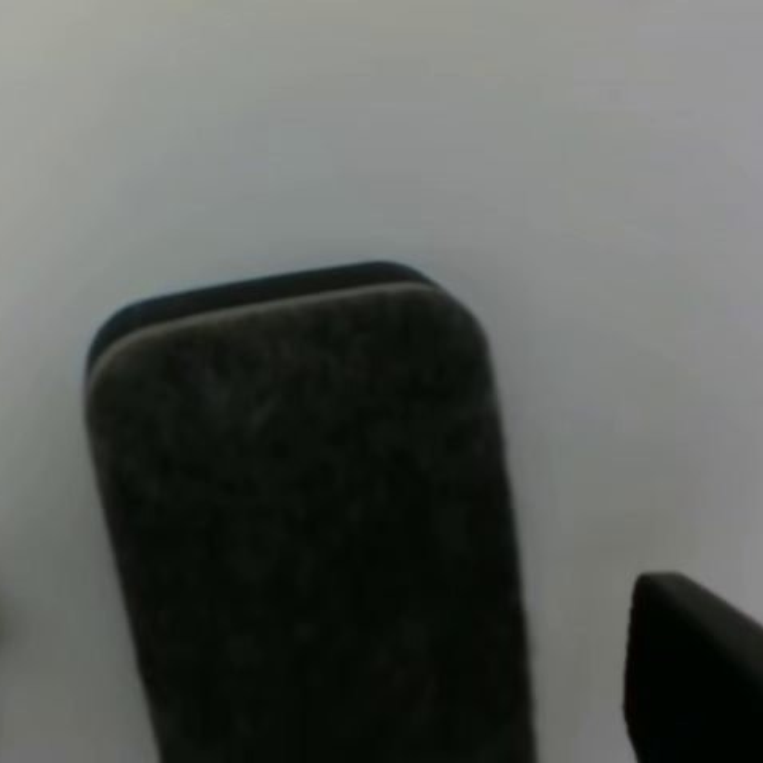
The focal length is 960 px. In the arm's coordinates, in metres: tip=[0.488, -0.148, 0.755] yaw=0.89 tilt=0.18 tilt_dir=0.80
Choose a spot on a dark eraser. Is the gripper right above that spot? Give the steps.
Dark eraser: at (369, 596)
Where the gripper would land: (304, 633)
Error right in the image ≈ 0.007 m
Error up in the image ≈ 0.007 m
Image right, in the arm's axes = (cos(yaw), sin(yaw)) = (cos(0.89), sin(0.89)) = (0.629, 0.777)
Image up, in the arm's axes = (-sin(yaw), cos(yaw)) = (-0.777, 0.629)
Move = error right × image right + error up × image up = 0.007 × (0.629, 0.777) + 0.007 × (-0.777, 0.629) = (-0.001, 0.010) m
Target = tip + move = (0.488, -0.148) + (-0.001, 0.010) = (0.487, -0.138) m
Length of the move = √((-0.001)² + 0.010²) = 0.010 m
Lined up (within 0.02 m)? 0.010 < 0.02, so yes
